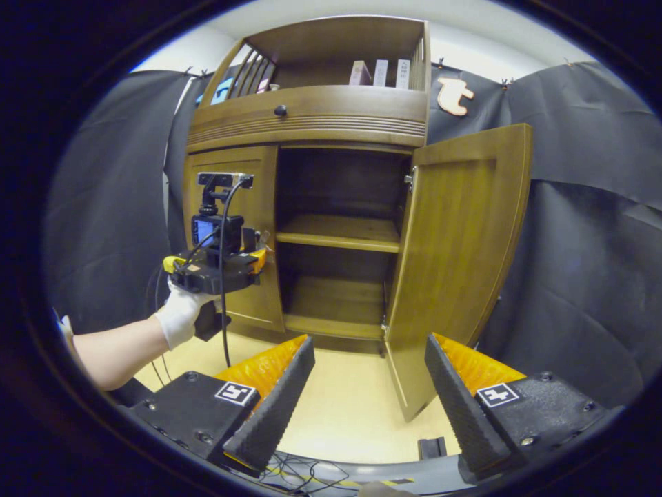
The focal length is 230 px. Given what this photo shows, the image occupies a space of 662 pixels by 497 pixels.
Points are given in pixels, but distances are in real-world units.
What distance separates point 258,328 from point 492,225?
0.738 meters

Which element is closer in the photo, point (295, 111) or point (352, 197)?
point (295, 111)

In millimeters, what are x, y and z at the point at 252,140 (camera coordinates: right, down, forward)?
(-178, -255, 391)

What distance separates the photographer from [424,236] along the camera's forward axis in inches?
12.37

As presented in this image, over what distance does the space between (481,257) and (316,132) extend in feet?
1.224

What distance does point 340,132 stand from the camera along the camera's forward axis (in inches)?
14.19

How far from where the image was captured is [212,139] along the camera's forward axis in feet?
1.314

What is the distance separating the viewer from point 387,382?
17.98 inches

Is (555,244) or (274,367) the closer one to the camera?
(274,367)

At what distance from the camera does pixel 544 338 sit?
1.352 ft

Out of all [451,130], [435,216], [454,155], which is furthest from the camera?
[451,130]

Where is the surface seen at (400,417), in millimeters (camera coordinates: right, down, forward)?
(133, 441, 340)

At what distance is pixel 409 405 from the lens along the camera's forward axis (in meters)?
0.276

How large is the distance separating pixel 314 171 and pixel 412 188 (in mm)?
453

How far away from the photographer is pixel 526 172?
0.106 meters

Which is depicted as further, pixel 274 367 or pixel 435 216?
pixel 435 216

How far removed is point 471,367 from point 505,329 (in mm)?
978

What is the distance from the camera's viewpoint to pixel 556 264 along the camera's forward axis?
43.4 centimetres

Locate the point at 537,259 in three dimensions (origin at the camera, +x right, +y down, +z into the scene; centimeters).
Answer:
(76.8, 4.4, 54.9)

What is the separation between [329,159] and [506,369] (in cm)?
76.0

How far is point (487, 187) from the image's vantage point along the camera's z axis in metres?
0.159

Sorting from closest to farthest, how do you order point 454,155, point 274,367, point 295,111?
point 274,367 → point 454,155 → point 295,111

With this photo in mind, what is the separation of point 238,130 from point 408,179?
0.386m
